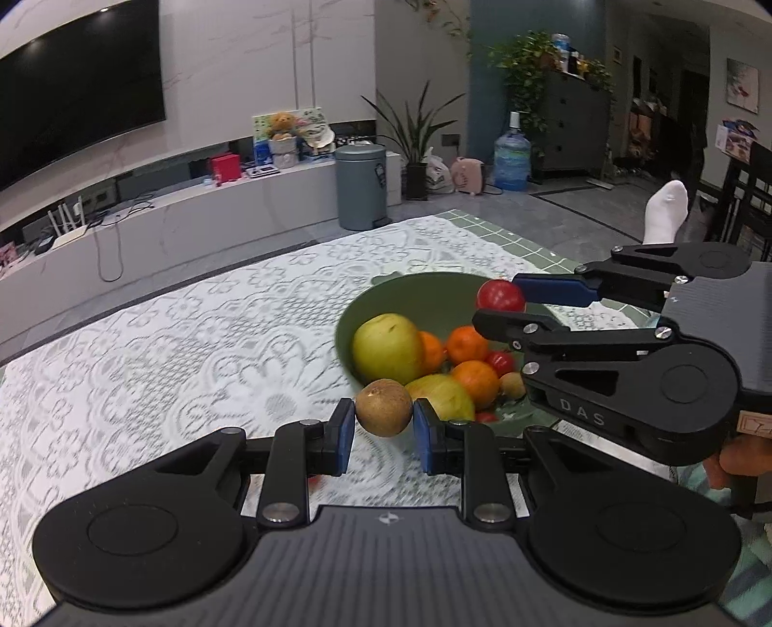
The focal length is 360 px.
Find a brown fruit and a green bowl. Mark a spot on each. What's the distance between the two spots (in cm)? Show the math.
Brown fruit: pixel (385, 408), depth ≈ 14.3 cm
Green bowl: pixel (386, 294), depth ≈ 35.1 cm
Offset across the image ≈ 6.1 cm
Depth offset = 35.1 − 14.3 = 20.8 cm
Total distance = √(offset across the image² + depth offset²) = √(6.1² + 20.8²) = 21.7 cm
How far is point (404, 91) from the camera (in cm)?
190.2
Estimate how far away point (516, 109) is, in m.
2.251
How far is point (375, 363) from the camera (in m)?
0.291
